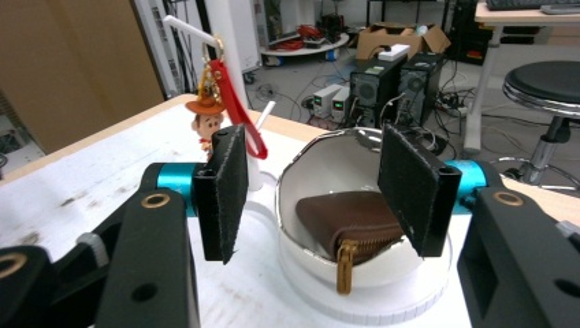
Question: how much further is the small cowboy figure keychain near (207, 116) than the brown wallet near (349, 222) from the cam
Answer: 3.2 inches

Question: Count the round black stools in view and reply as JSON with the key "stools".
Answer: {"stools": 1}

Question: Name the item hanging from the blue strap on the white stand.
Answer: The strap on the stand is red, not blue, and a small cowboy figure hangs beside it.

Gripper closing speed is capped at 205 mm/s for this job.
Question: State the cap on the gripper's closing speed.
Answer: 205 mm/s

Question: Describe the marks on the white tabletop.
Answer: dark smudges and scuffs

